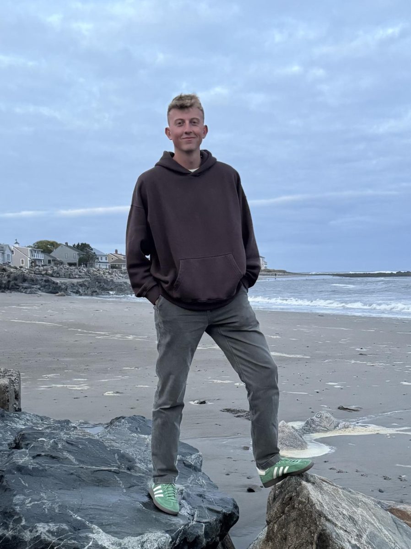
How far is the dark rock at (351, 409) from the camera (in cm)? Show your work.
Opposite edges: (337, 408), (361, 409)
Real size ≈ 26.3 cm
Apparent size = √((361 - 337)² + (409 - 408)²) = 24 px
Focal length ≈ 530 px
Distance from the camera = focal length · real size / apparent size = 530 · 26.3 / 24 = 580.8 cm
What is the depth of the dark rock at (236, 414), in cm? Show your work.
Opposite edges: (220, 410), (250, 417)
Real size ≈ 31.9 cm
Apparent size = √((250 - 220)² + (417 - 410)²) = 31 px
Distance from the camera = focal length · real size / apparent size = 530 · 31.9 / 31 = 545.4 cm
